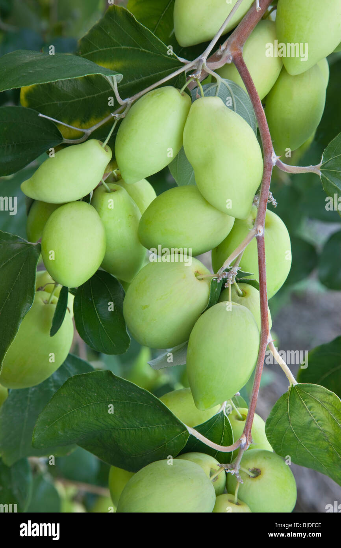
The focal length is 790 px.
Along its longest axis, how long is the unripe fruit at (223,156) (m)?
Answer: About 0.049 meters
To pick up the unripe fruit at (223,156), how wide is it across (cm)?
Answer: About 2.7 centimeters
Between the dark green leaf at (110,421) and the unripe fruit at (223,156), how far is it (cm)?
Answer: About 11.7 centimeters
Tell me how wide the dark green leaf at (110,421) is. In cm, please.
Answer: About 3.4 centimeters
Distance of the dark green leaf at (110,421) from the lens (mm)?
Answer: About 324 millimeters
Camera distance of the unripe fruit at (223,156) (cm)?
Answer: About 30.4 centimeters
